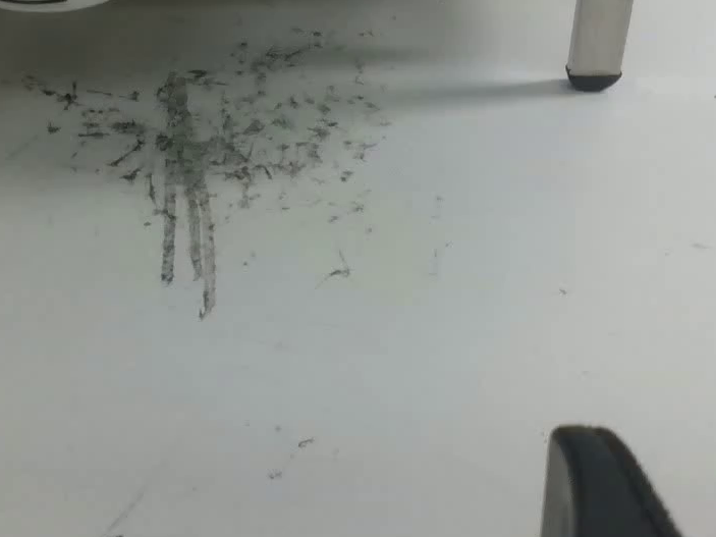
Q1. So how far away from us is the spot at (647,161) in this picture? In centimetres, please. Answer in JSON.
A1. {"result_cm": 36.0}

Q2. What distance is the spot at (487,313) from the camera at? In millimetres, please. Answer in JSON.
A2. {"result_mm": 303}

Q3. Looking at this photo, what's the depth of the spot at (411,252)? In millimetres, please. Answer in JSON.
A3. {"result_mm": 326}

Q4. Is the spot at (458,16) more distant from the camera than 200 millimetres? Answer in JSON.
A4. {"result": true}

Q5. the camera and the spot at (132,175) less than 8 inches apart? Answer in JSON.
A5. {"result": false}

